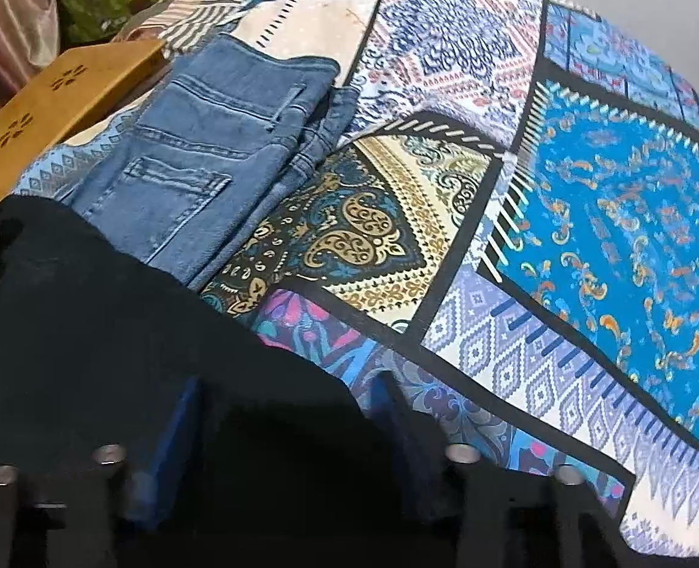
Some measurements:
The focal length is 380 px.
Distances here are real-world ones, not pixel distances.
Q1. Kindly provide the distance between the point at (x=268, y=262) and the point at (x=360, y=110). Roughly is fine.
A1. Around 176 mm.

Q2. From where this photo was taken, how far away is the point at (x=360, y=110)? Roughly is fine.
A2. Around 288 mm.

Q3. which one is more distant the point at (x=541, y=84) or the point at (x=268, y=262)
A3. The point at (x=541, y=84).

Q4. Which one is less deep in the scene, the point at (x=236, y=126) or the point at (x=172, y=234)?
A4. The point at (x=172, y=234).

Q5. How far does the point at (x=490, y=273) lie from the point of view of this shot? Roughly is fine.
A5. Around 157 mm.

Q6. How far away from the viewer does the point at (x=305, y=249) sit? Roughly is fine.
A6. Around 163 mm.

